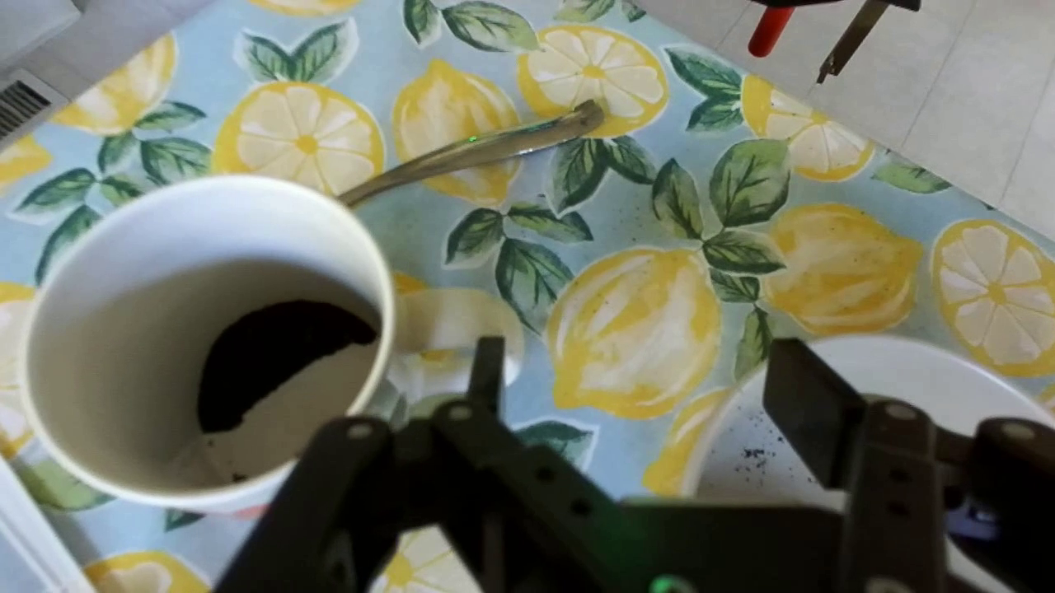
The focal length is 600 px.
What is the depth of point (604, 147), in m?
0.29
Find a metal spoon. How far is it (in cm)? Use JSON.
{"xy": [492, 147], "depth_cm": 28.2}
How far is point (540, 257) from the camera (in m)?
0.27
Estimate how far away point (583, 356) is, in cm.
25.1
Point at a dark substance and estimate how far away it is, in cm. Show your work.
Location: (294, 332)
Edge pixels: (248, 314), (288, 378)
Apparent span = sqrt((288 - 248)^2 + (378 - 314)^2) = 75 px
Real span: about 2.8 cm
Distance from the camera = focal length * real span / apparent span = 600 * 2.8 / 75 = 22.4 cm
